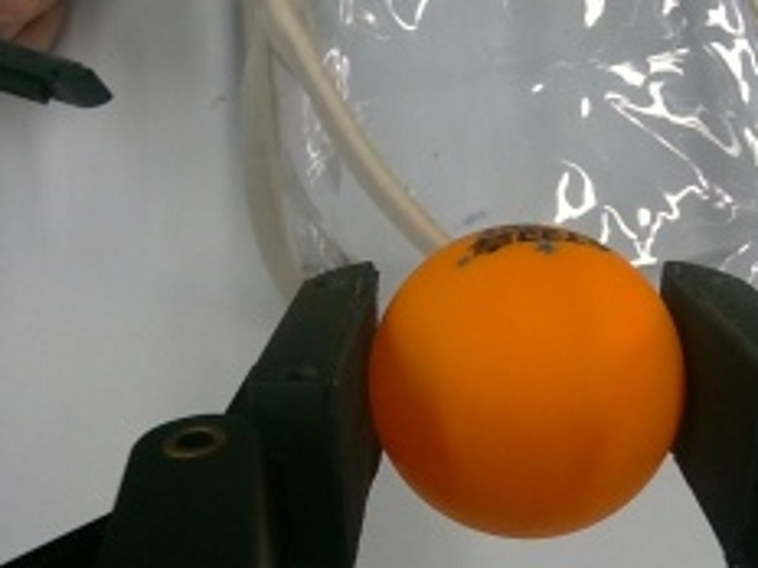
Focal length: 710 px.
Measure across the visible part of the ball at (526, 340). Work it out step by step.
True span ≈ 4.2 cm
Endpoints: (526, 226), (526, 536)
Span in pixels = 536 − 226 = 310 px
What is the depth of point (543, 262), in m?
0.093
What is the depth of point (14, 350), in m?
0.334
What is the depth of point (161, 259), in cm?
33.7
